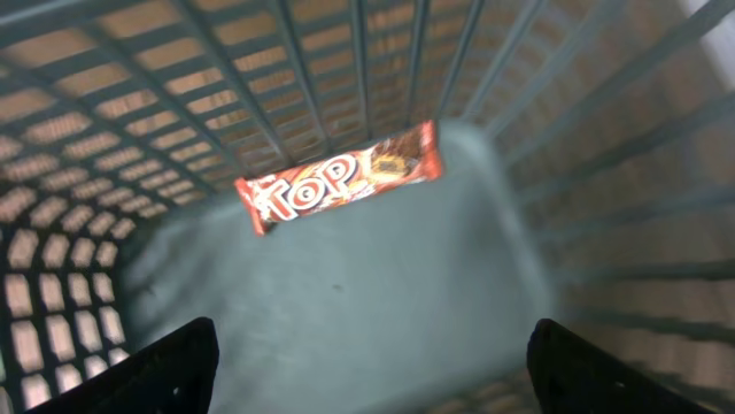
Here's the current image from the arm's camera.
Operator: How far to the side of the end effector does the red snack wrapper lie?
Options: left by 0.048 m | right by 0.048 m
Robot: left by 0.048 m
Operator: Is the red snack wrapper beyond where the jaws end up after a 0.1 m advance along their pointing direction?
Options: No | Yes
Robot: Yes
